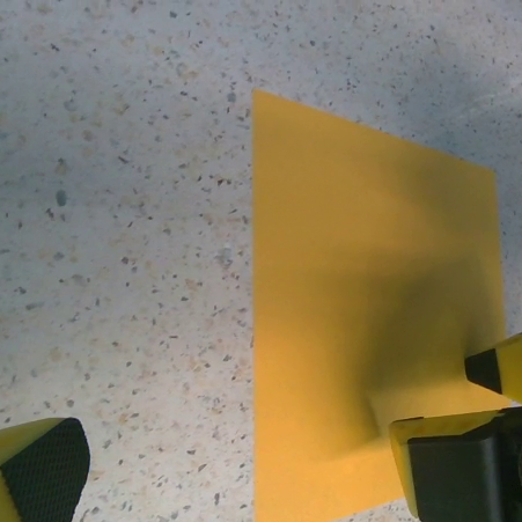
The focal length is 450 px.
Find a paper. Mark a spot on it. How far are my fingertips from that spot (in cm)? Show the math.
Where the fingertips would meet: pixel (302, 442), depth ≈ 9.3 cm
Paper: pixel (377, 274), depth ≈ 23.8 cm
Ahead = object depth - fingertip depth = 23.8 - 9.3 = 14.5 cm
Right of the fingertips ≈ 4.2 cm
Down from the fingertips ≈ -3.5 cm
Distance = √(ahead² + right² + down²) = √(14.5² + 4.2² + (-3.5)²) = 15.5 cm
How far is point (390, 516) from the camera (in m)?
0.226
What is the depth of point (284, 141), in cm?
21.1
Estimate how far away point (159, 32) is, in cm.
18.0
